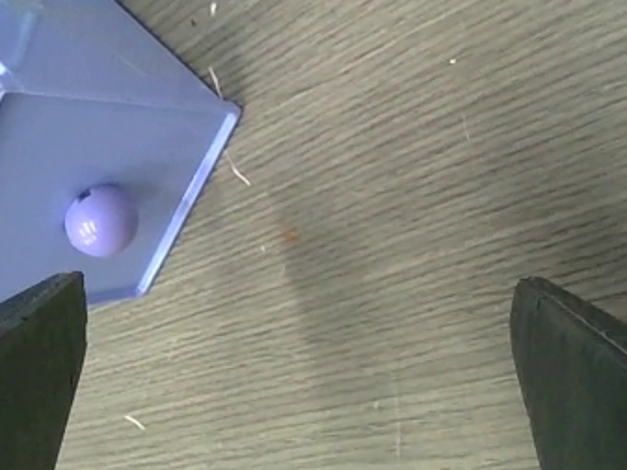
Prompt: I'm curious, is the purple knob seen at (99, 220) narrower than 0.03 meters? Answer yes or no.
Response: Yes.

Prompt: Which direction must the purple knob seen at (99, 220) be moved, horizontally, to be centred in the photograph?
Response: Right.

